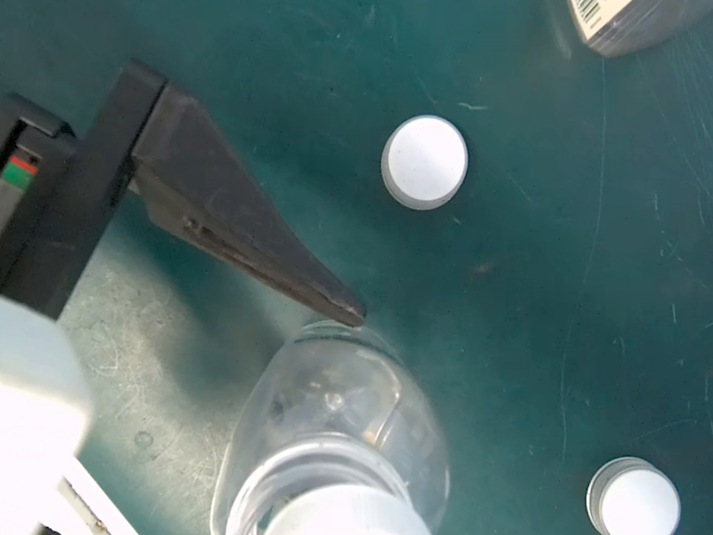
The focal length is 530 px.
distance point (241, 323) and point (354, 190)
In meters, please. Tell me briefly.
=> Straight line: 0.083 m.
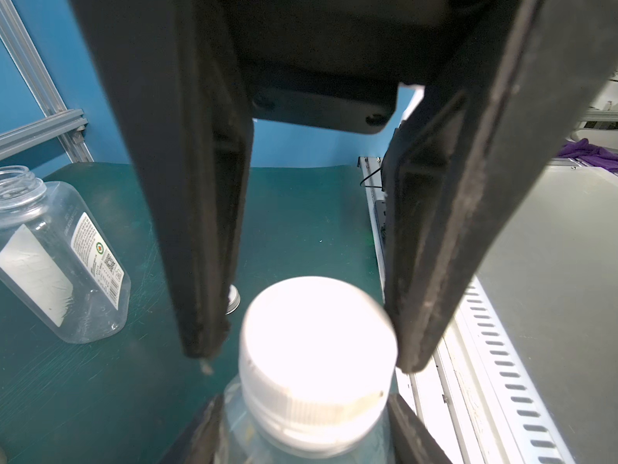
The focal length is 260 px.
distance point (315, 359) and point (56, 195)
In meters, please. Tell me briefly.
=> Straight line: 0.278 m.
